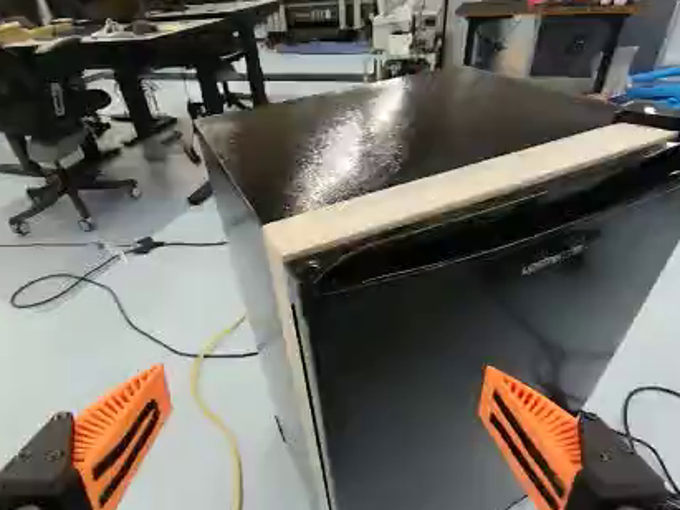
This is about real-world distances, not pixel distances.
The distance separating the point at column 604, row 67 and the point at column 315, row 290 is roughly 3.34 meters.
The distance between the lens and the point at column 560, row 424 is 0.14 meters.
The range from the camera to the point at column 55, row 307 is 1.48 meters.
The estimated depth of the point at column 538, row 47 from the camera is 3.06 meters.
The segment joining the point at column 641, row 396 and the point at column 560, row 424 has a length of 1.23 meters.
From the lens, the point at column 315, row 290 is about 0.28 meters away.
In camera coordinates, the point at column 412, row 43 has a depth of 2.90 meters.
